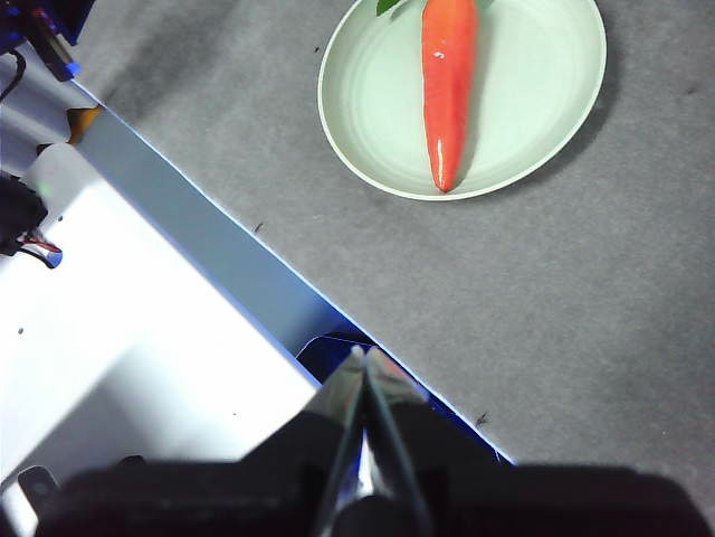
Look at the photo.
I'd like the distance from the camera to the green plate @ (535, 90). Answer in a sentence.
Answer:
Its depth is about 35.2 centimeters.
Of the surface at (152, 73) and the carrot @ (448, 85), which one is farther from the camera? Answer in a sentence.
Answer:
I'd go with the surface at (152, 73).
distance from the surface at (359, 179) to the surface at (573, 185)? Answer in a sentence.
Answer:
It's about 15.1 centimeters.
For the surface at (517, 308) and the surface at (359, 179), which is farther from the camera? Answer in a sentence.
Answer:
The surface at (359, 179) is deeper.
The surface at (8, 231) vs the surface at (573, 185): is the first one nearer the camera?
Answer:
No.
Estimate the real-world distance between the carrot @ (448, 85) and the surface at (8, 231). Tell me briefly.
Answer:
approx 38.8 centimeters
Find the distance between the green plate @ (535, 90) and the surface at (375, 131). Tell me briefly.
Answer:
About 11.7 centimeters.
